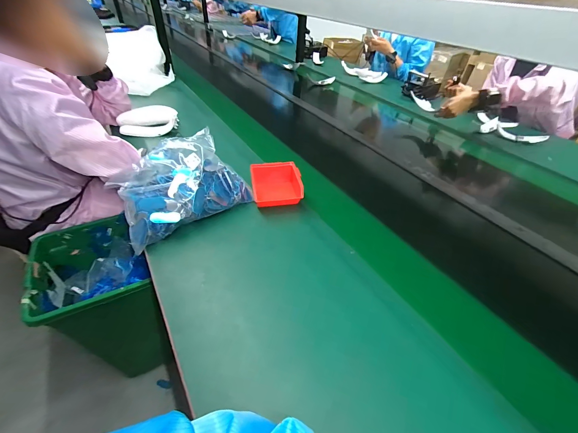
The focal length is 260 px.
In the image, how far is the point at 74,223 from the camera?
850 mm

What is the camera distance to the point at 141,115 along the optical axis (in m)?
1.036

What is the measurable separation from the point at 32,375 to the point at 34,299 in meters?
0.651

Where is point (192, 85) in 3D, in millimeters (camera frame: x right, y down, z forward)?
(-520, -702, 1420)

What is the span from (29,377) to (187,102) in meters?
1.309

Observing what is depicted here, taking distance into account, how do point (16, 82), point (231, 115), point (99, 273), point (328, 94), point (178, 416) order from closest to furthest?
1. point (178, 416)
2. point (16, 82)
3. point (99, 273)
4. point (231, 115)
5. point (328, 94)

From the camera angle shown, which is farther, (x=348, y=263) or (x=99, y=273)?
(x=99, y=273)

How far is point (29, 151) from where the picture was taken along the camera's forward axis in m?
0.695

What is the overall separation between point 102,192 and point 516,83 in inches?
58.44

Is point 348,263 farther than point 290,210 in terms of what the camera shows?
No

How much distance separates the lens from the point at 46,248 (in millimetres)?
809

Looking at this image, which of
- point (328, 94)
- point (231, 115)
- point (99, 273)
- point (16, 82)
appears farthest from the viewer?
point (328, 94)

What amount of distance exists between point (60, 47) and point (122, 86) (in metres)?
0.230

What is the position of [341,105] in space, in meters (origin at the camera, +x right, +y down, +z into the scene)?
(0.410, -0.865, 2.064)

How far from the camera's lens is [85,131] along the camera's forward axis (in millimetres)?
635

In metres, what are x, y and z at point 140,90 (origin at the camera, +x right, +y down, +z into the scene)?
(-0.712, -0.604, 1.272)

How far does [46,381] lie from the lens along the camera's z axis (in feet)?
3.450

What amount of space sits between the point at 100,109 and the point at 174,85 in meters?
0.589

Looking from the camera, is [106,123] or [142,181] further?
[106,123]

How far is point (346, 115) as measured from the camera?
7.081 feet

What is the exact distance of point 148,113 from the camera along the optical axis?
105.0 cm

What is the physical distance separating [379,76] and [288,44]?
1229mm

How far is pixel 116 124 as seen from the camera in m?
1.000
